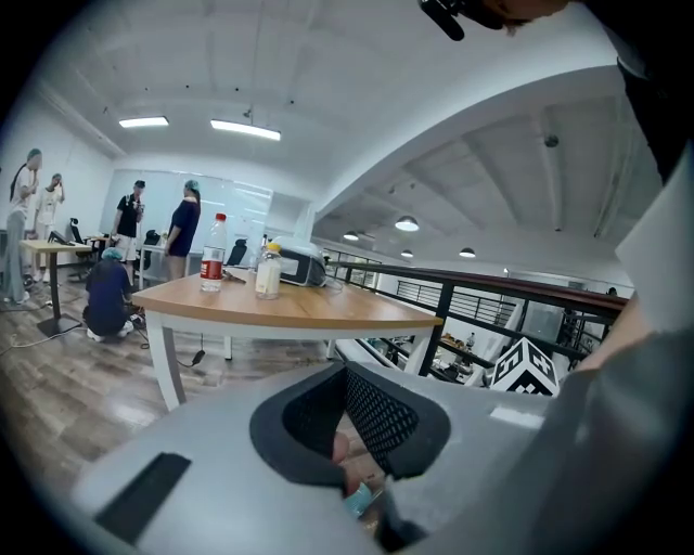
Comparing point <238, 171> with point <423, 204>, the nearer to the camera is point <238, 171>.
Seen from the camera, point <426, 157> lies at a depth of 2.74 meters.
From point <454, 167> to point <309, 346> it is 4.31 meters.
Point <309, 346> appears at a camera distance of 1.72 meters.
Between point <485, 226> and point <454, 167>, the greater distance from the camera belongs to point <485, 226>.
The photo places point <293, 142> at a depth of 2.97 meters.
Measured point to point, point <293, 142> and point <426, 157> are 2.93 meters apart.
